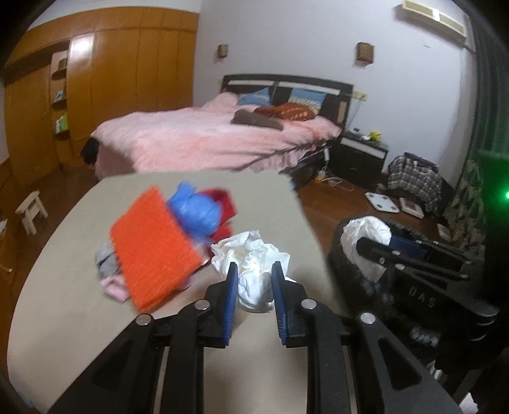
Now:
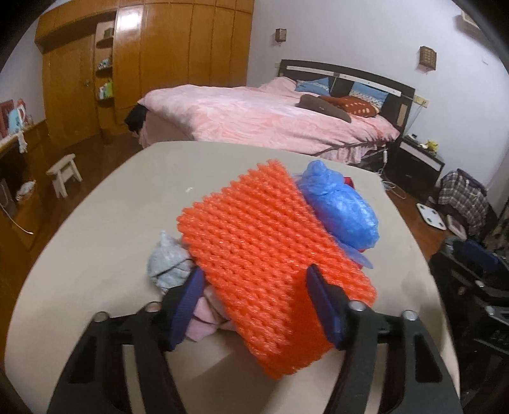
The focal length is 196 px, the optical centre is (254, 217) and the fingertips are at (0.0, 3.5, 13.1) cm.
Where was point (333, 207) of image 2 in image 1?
[181, 210]
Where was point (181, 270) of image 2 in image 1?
[111, 260]
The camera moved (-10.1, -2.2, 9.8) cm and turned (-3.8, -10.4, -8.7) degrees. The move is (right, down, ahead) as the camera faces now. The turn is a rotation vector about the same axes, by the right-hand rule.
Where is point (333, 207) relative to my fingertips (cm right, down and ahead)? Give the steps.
Match in image 1: (181, 210)
Lens distortion: too large to triangulate
Depth ≈ 13.6 cm
Right of the camera ≈ 5.9 cm
Down from the camera ≈ -0.7 cm
Offset = (right, down, depth) − fingertips = (5.9, -0.7, 13.6) − (0.0, 3.5, 13.1) = (5.9, -4.2, 0.5) cm
Between the fingers? no
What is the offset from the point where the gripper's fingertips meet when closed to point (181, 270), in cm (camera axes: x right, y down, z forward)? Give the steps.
Match in image 1: (111, 260)
Lens distortion: too large to triangulate
Depth ≈ 13.7 cm
Right of the camera ≈ -5.5 cm
Down from the camera ≈ 4.1 cm
Offset = (right, down, depth) − fingertips = (-5.5, 4.1, 13.7) − (0.0, 3.5, 13.1) = (-5.5, 0.6, 0.6) cm
Between the fingers? no
